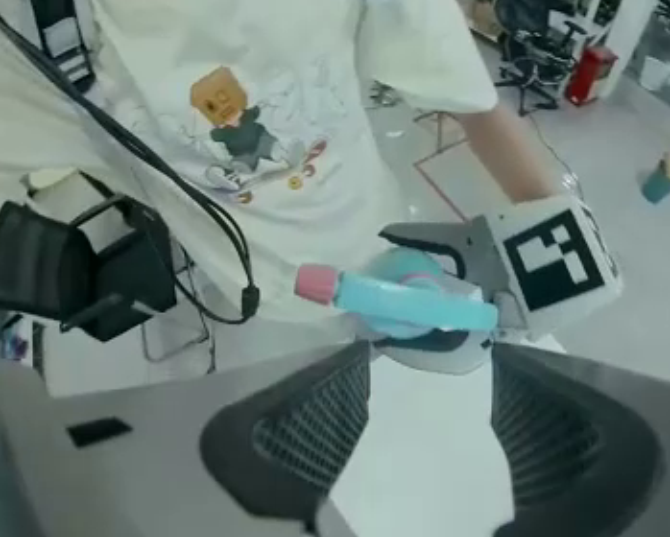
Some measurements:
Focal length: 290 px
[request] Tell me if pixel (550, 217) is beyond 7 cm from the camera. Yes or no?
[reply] yes
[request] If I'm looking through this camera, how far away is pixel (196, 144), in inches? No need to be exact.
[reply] Somewhere near 10 in.
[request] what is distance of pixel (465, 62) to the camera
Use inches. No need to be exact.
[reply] It's about 9 in away.
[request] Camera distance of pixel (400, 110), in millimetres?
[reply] About 1928 mm.
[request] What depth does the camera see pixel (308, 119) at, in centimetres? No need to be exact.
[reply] Around 27 cm.
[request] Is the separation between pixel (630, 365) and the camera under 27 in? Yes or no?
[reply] no
